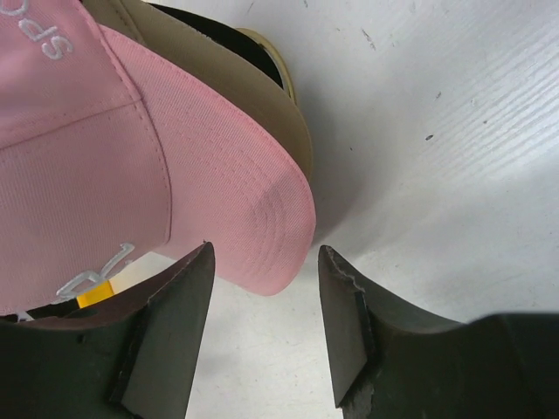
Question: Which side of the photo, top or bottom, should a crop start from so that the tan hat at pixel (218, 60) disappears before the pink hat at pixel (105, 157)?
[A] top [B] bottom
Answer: A

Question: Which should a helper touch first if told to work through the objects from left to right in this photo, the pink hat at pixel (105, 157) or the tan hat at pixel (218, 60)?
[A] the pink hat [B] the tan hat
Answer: A

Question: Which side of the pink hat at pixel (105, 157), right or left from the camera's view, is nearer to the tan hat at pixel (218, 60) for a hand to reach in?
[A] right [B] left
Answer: A

